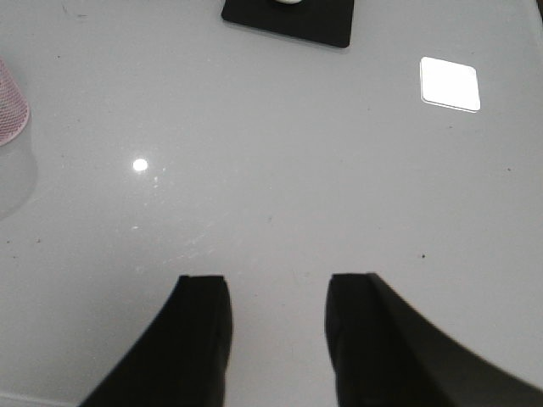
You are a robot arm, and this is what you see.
Checking the spot at [257, 158] against the spot at [338, 88], the one with less depth is the spot at [257, 158].
From the lens, the spot at [333, 297] is about 104 millimeters away.
The actual distance between the spot at [338, 88] and the spot at [306, 314] is close to 269 millimeters.
The distance separating the spot at [333, 297] and the spot at [257, 158] is roughly 332 millimeters.
From the viewpoint of this photo, the spot at [190, 202] is 395 millimeters away.
The actual distance between the spot at [190, 202] and the spot at [282, 155] is close to 108 millimeters.
